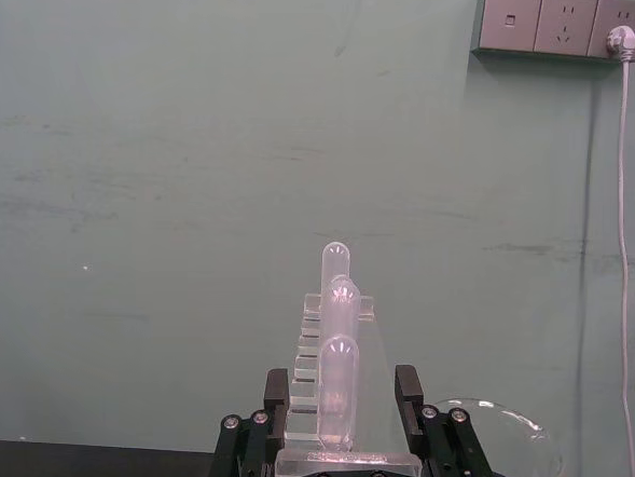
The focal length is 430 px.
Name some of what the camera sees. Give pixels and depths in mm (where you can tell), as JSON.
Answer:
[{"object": "wall socket", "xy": [556, 25], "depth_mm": 628}, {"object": "stand", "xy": [347, 466]}]

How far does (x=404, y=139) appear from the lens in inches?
27.20

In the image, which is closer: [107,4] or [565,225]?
[107,4]

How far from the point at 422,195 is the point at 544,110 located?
24.1 centimetres

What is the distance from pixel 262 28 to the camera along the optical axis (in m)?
0.656

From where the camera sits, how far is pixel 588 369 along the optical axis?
774mm

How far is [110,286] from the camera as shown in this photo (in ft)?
2.464

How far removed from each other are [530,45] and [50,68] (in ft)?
2.449

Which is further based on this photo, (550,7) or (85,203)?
(85,203)

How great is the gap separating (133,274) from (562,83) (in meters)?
0.787

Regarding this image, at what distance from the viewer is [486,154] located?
0.696 m

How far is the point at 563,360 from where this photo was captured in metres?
0.770

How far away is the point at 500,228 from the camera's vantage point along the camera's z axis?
716 millimetres

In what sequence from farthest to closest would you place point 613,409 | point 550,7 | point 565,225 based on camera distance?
point 613,409 → point 565,225 → point 550,7

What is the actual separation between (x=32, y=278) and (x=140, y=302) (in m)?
0.190

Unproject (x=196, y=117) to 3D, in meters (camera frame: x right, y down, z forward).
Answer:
(-0.194, -0.195, 0.684)

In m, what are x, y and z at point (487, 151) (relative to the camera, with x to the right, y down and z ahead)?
(0.282, -0.144, 0.695)

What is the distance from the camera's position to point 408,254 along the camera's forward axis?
0.730 m
